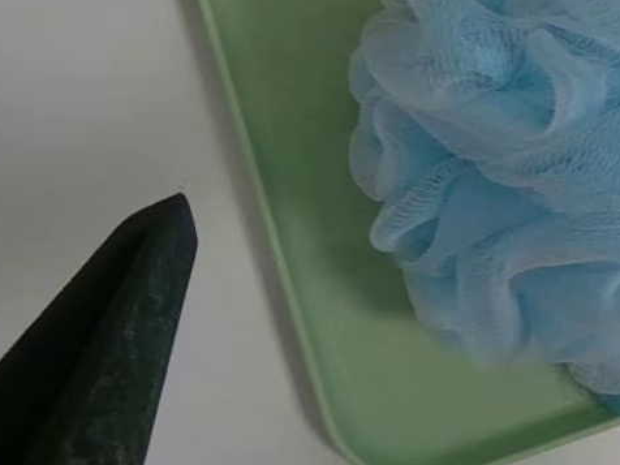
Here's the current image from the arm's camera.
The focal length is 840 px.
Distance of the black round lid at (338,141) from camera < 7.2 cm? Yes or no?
This photo doesn't show any black round lid.

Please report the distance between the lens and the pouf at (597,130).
Somewhere near 17.1 cm.

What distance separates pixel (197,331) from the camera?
28.1 cm or so.

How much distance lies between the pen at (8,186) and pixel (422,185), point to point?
I can't spot any pen.

